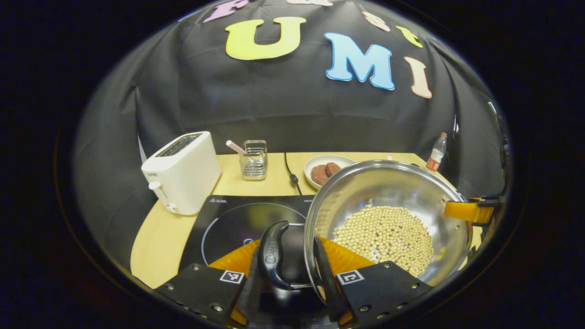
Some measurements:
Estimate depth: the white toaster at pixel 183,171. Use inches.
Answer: Approximately 10.4 in.
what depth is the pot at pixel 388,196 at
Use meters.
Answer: Approximately 0.216 m.
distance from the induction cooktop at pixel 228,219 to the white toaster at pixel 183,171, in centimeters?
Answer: Approximately 16.2 cm.
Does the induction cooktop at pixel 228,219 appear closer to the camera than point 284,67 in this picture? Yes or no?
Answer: Yes.
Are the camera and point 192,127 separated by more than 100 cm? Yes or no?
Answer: No.
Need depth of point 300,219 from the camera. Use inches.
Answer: Approximately 10.3 in.
